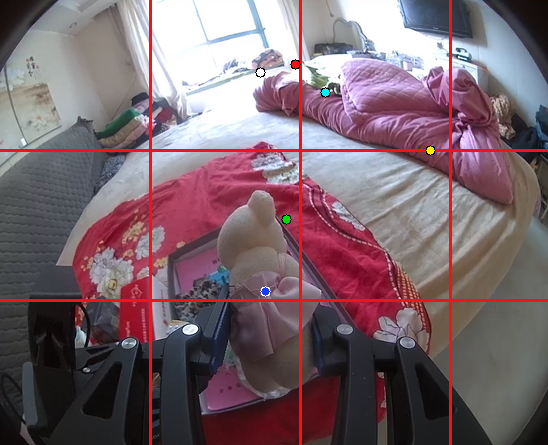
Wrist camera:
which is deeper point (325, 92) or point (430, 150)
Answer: Point (325, 92)
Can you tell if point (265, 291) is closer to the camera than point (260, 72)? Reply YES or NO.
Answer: YES
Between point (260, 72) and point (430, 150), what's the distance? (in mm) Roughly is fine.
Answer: 2804 mm
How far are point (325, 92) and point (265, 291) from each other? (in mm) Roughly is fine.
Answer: 922 mm
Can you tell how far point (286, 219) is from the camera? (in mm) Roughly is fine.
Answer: 411 mm
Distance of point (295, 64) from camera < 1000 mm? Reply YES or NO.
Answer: NO
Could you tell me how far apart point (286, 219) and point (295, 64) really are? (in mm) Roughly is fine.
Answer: 2878 mm
